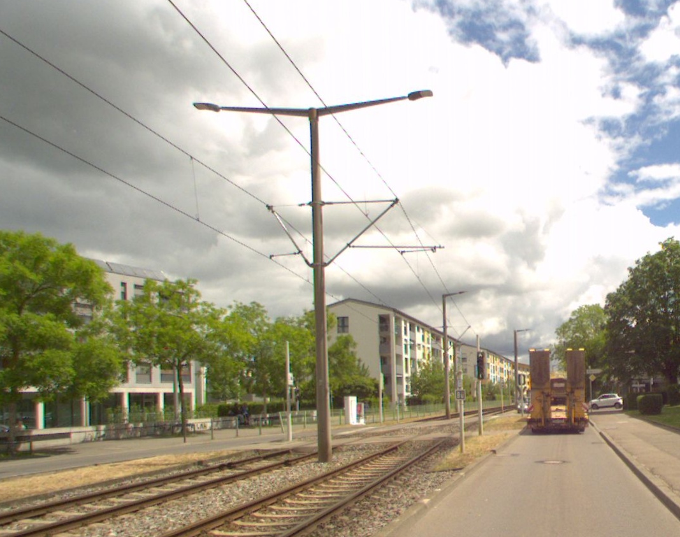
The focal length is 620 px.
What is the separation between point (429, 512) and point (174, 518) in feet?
14.0

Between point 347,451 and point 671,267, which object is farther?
point 671,267

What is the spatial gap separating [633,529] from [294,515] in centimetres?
558

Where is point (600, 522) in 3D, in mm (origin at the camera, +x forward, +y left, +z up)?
(6513, -3004, -2918)

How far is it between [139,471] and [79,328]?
13169mm

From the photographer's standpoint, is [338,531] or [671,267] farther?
[671,267]

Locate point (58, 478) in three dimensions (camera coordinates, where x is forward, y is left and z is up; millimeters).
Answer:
(16410, 6187, -4911)

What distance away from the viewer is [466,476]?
1107 centimetres

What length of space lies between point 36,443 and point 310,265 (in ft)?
54.4

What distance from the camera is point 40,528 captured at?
420 inches

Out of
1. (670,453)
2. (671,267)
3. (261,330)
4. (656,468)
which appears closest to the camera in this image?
(656,468)

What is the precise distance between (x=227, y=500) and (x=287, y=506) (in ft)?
5.00

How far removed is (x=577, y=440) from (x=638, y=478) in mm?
10429

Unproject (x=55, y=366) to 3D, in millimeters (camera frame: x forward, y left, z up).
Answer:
(24428, 8953, -3477)

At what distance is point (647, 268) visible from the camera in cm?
4825

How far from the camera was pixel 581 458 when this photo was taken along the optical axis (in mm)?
13608

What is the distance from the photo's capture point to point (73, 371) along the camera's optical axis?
24993 mm

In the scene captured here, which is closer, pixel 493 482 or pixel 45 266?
pixel 493 482

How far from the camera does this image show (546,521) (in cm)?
678

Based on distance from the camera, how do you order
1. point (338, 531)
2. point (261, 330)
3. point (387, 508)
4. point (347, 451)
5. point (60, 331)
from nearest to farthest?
1. point (338, 531)
2. point (387, 508)
3. point (347, 451)
4. point (60, 331)
5. point (261, 330)

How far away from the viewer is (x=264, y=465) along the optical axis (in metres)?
18.9

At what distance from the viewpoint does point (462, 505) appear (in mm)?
8246

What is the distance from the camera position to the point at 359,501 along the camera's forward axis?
1002 centimetres
